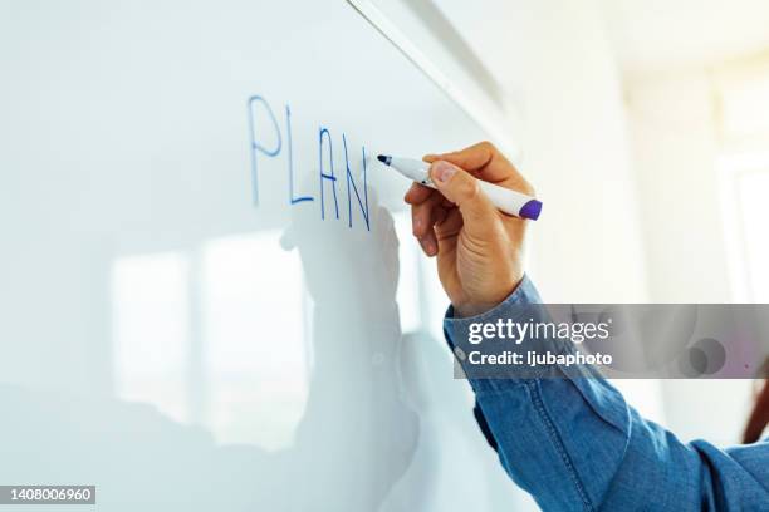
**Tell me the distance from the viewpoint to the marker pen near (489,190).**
The camera is 657 millimeters from the marker pen near (489,190).

